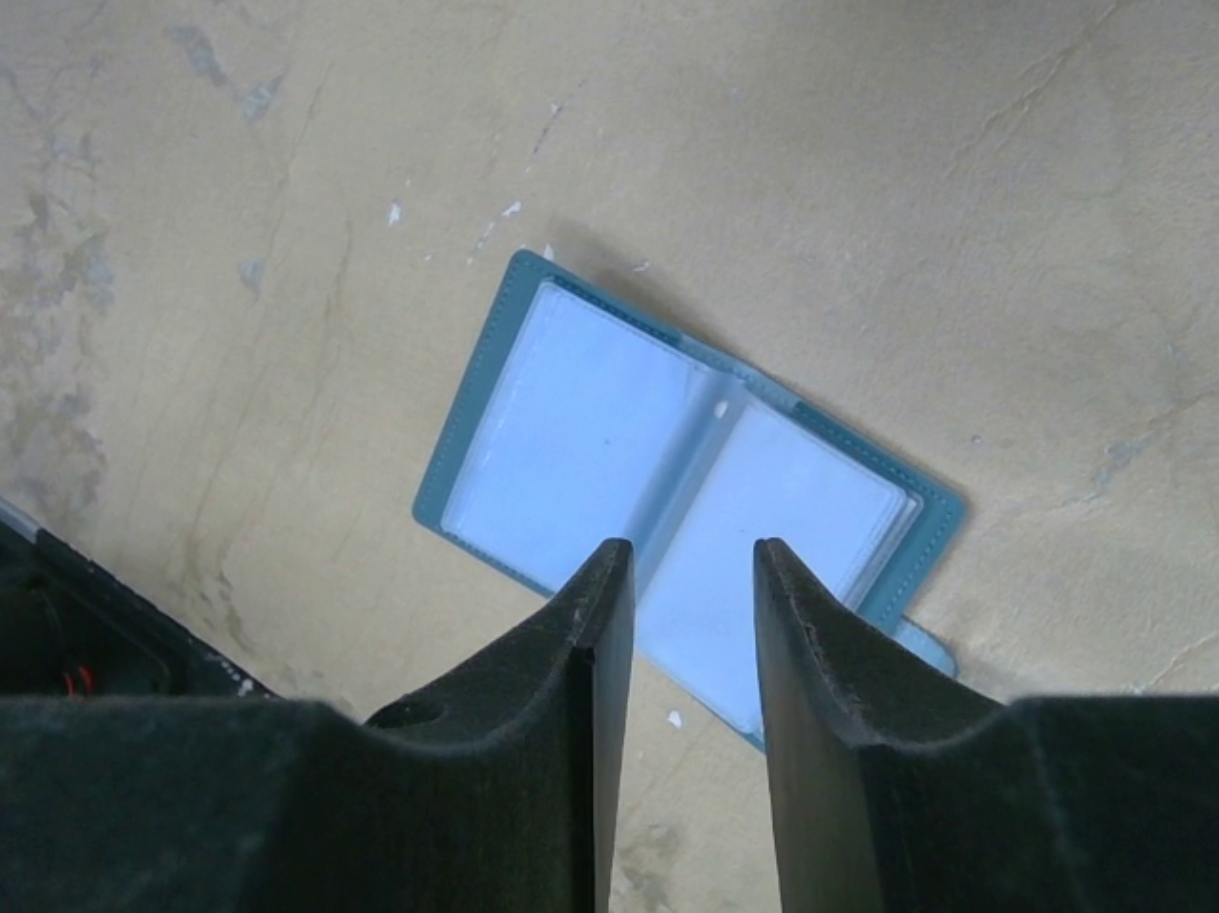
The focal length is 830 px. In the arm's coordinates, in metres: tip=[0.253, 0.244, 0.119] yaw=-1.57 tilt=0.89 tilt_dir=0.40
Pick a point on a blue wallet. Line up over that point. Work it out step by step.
Blue wallet: pixel (620, 435)
Spot straight below the gripper: (844, 492)
Offset right in the picture ≈ -0.069 m
Offset up in the picture ≈ 0.015 m
Picture right, in the arm's axes = (cos(yaw), sin(yaw)) = (cos(-1.57), sin(-1.57)) = (0.001, -1.000)
Picture up, in the arm's axes = (-sin(yaw), cos(yaw)) = (1.000, 0.001)
Move = offset right × picture right + offset up × picture up = -0.069 × (0.001, -1.000) + 0.015 × (1.000, 0.001) = (0.015, 0.069) m
New position = tip + move = (0.253, 0.244) + (0.015, 0.069) = (0.268, 0.313) m
Distance to move = √(0.015² + 0.069²) = 0.071 m
Lined up before the move (within 0.02 m)? 0.071 ≥ 0.02, so no
